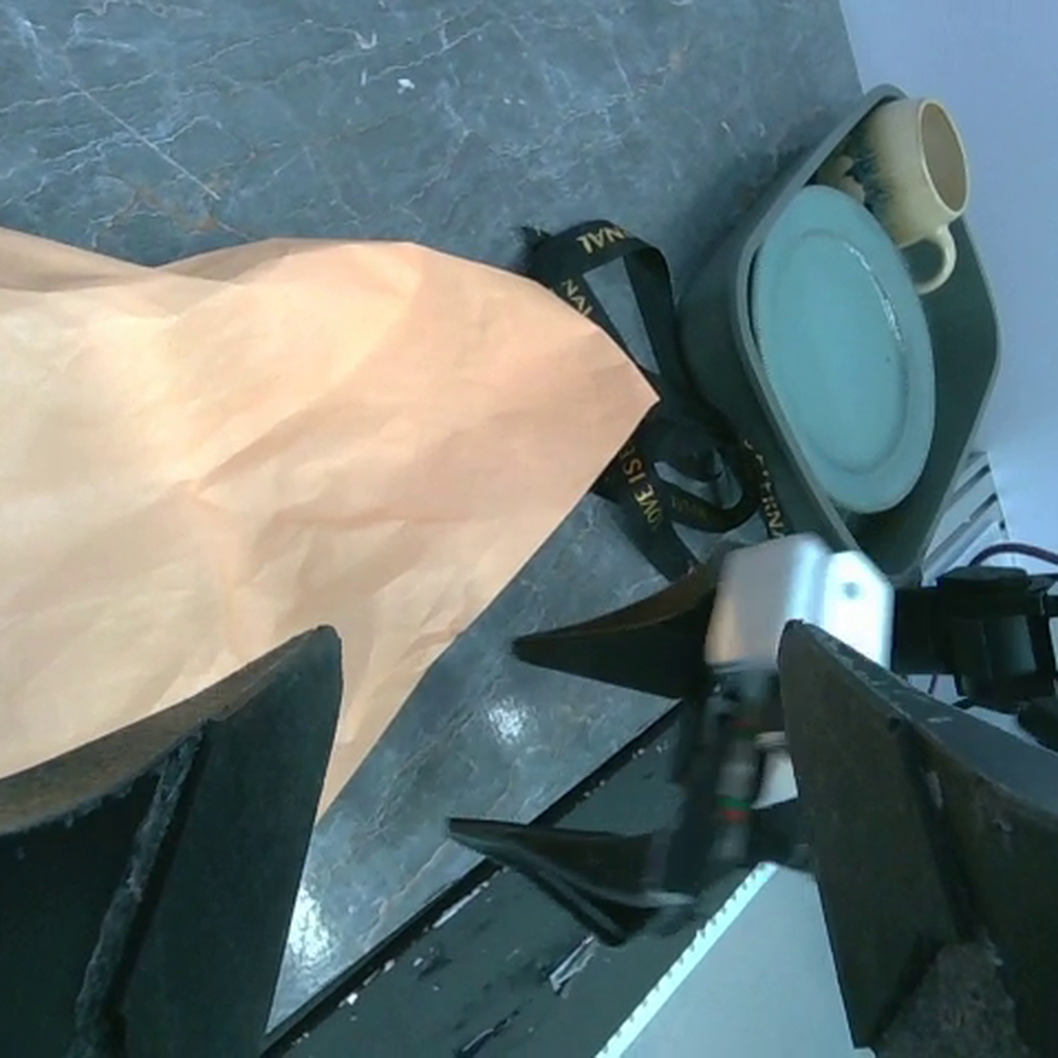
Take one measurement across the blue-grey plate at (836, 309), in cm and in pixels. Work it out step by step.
Actual span: about 21.6 cm
Opposite edges: (805, 191), (886, 507)
Span in the image = sqrt((886 - 805)^2 + (507 - 191)^2) = 326 px
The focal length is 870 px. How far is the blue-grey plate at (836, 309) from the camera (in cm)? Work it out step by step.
Depth = focal length * actual span / span in the image = 870 * 21.6 / 326 = 57.6 cm
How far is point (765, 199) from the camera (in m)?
0.555
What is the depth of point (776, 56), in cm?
65.1
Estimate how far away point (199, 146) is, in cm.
33.7
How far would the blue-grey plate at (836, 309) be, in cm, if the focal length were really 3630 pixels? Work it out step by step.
Depth = focal length * actual span / span in the image = 3630 * 21.6 / 326 = 240.5 cm
